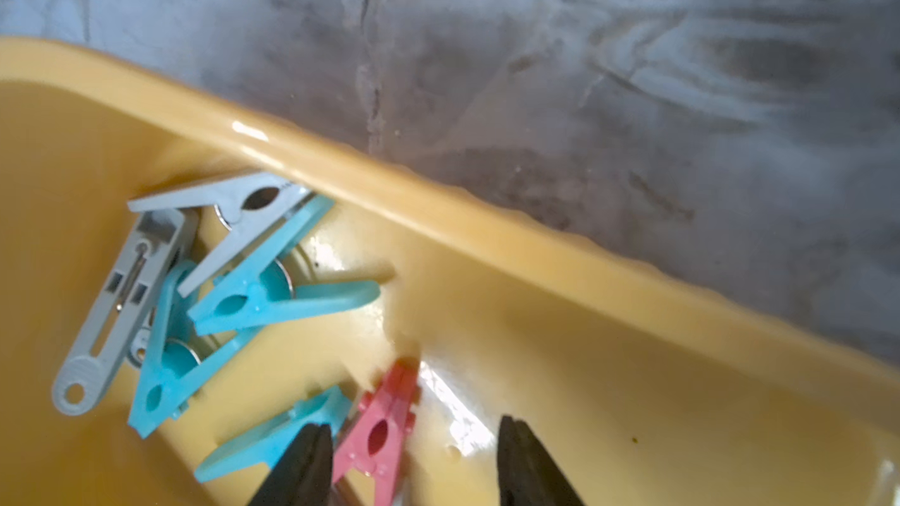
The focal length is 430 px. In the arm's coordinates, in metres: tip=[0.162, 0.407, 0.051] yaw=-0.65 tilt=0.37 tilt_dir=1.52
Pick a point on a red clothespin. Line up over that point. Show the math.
Red clothespin: at (372, 445)
Spot straight below the gripper: (441, 373)
Error right in the picture ~ -0.016 m
Error up in the picture ~ -0.016 m
Picture right, in the arm's axes = (cos(yaw), sin(yaw)) = (cos(-0.65), sin(-0.65)) = (0.796, -0.605)
Picture up, in the arm's axes = (-sin(yaw), cos(yaw)) = (0.605, 0.796)
Move = error right * picture right + error up * picture up = -0.016 * (0.796, -0.605) + (-0.016) * (0.605, 0.796) = (-0.022, -0.003) m
New position = tip + move = (0.162, 0.407) + (-0.022, -0.003) = (0.140, 0.404) m
Distance to move = sqrt((-0.022)**2 + (-0.003)**2) = 0.022 m
Already lined up (within 0.02 m)? 0.022 >= 0.02, so no
